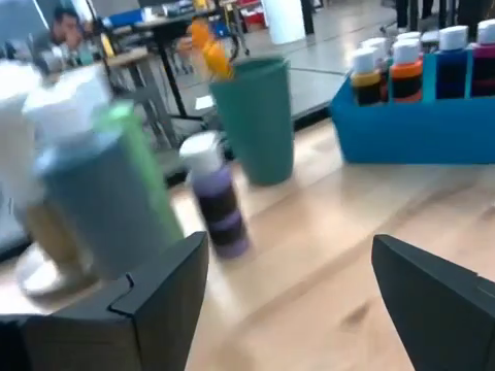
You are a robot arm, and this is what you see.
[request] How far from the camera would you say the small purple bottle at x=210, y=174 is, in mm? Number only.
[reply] 246
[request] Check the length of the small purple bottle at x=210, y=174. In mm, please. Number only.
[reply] 105
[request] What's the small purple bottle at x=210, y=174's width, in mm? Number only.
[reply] 29
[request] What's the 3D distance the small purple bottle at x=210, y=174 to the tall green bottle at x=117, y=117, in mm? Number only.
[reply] 74
